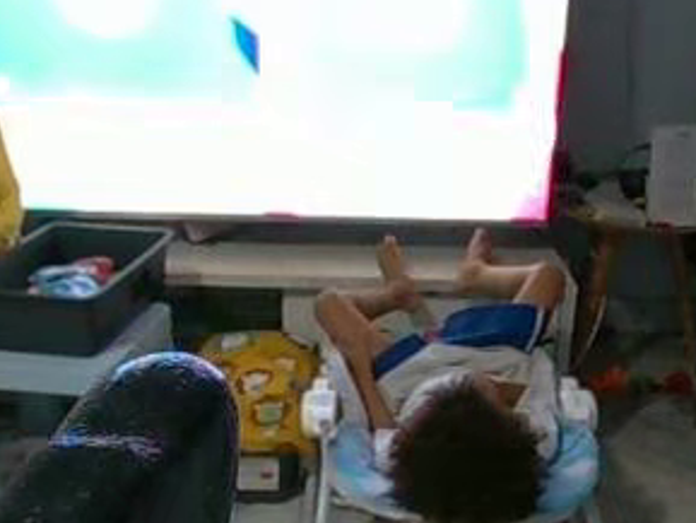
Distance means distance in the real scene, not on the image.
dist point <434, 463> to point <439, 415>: 6 cm
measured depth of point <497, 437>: 113 cm
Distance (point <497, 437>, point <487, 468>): 4 cm
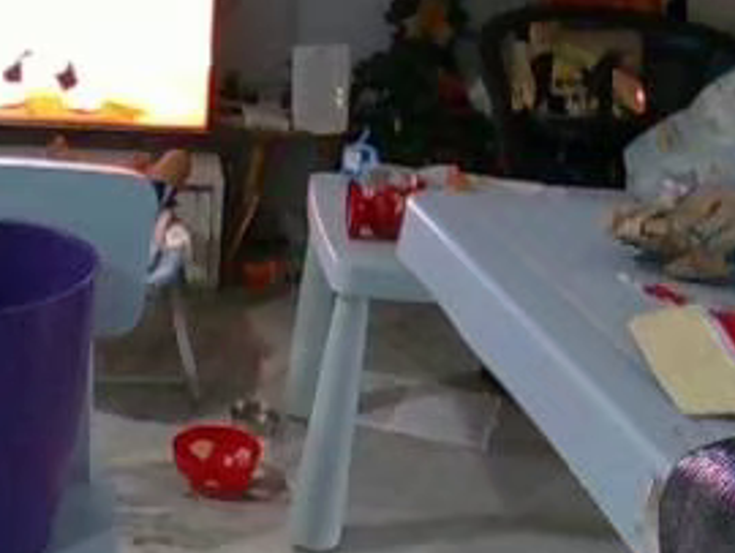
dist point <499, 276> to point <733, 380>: 18 cm
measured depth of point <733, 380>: 50 cm
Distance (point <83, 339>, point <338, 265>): 54 cm
